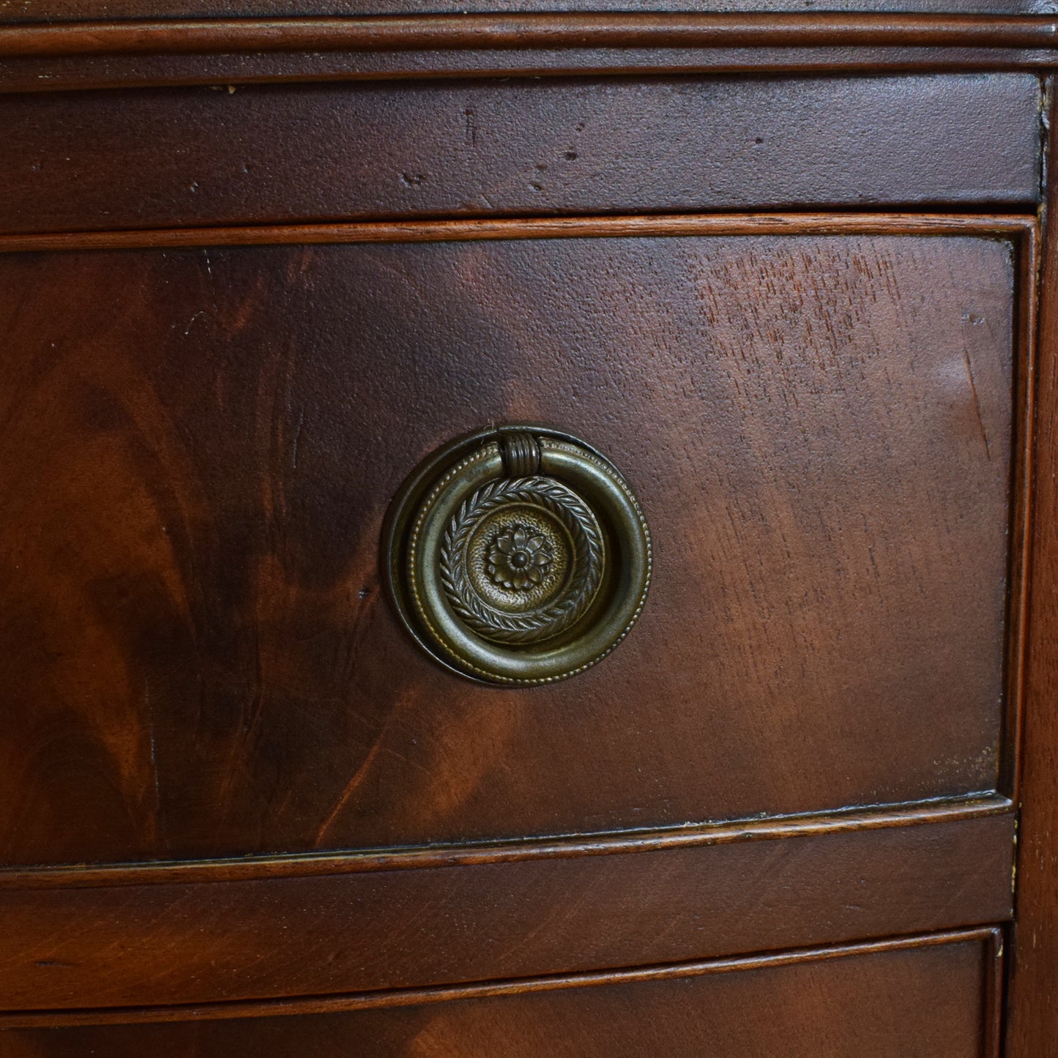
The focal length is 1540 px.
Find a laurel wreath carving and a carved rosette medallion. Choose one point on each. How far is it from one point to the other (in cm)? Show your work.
Laurel wreath carving: at (579, 566), depth ≈ 32.7 cm
Carved rosette medallion: at (518, 556), depth ≈ 32.7 cm
Gap across the image ≈ 1.3 cm
Depth gap = 32.7 − 32.7 = 0.0 cm
Total distance = √(gap across the image² + depth gap²) = √(1.3² + 0.0²) = 1.3 cm
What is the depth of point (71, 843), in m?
0.332
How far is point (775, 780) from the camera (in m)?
0.343
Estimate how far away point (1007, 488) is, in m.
0.342
